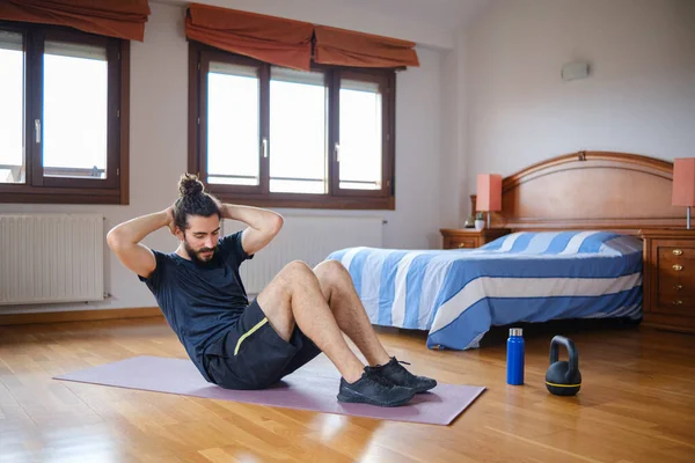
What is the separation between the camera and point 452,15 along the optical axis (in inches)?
251

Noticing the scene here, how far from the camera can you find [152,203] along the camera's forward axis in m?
5.22

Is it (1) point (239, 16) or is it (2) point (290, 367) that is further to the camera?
(1) point (239, 16)

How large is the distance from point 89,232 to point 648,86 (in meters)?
3.99

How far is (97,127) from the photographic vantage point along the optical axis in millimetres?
5078

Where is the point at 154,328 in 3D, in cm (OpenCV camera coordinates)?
(-124, 62, 459)

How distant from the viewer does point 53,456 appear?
1.90 metres

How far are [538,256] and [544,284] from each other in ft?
0.89

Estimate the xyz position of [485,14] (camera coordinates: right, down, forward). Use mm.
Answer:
(1232, -1933, 6355)

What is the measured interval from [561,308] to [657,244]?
883 millimetres

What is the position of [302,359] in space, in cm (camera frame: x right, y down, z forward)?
(-16, 46, 258)

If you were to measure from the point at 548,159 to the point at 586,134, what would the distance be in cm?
39

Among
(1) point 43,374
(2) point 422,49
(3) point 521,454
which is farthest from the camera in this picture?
(2) point 422,49

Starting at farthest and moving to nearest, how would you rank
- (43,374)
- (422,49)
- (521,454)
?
(422,49)
(43,374)
(521,454)

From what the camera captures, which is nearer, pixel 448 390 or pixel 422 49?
pixel 448 390

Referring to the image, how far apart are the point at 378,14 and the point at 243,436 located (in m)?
4.76

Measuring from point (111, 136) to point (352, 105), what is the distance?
6.94ft

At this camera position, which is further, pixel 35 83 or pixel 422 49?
pixel 422 49

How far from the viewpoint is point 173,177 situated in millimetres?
5316

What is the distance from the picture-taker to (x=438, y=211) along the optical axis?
674 centimetres

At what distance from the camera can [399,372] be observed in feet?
8.23

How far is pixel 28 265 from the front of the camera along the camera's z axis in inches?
185

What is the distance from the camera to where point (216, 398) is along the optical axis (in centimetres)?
255
